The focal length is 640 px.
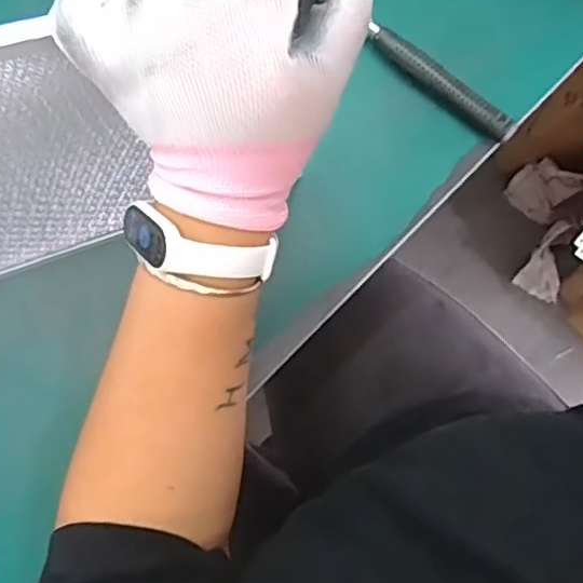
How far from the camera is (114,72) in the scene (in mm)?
247

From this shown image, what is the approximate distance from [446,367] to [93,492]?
38.9cm

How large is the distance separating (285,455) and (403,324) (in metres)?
0.175

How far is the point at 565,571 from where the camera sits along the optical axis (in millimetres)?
243

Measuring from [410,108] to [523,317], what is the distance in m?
0.833

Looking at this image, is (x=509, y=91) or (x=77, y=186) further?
(x=509, y=91)

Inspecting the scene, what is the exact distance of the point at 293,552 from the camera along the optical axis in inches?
13.01

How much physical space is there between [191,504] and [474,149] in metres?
0.353

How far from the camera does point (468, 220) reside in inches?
50.92

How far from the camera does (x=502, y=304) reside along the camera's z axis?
4.125 ft

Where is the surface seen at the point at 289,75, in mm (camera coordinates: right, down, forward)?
(-1, -86, 248)

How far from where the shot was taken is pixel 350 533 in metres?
0.322

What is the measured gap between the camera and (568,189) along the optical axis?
120.2cm

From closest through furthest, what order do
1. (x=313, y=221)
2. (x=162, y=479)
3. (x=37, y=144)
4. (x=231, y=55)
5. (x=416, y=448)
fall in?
(x=231, y=55) → (x=162, y=479) → (x=416, y=448) → (x=37, y=144) → (x=313, y=221)

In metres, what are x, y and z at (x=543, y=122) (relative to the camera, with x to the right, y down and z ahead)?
(0.444, -0.299, 1.139)

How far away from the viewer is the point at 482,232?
51.31 inches

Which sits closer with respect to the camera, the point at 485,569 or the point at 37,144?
the point at 485,569

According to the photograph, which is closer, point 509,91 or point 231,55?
point 231,55

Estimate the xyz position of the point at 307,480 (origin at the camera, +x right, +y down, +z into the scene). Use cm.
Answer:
(1.3, 16.7, 57.9)

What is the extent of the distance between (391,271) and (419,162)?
7.67 inches

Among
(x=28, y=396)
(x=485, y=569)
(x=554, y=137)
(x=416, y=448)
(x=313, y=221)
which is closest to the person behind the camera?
(x=485, y=569)

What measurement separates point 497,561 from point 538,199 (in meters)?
1.100

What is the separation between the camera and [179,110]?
25.3 centimetres
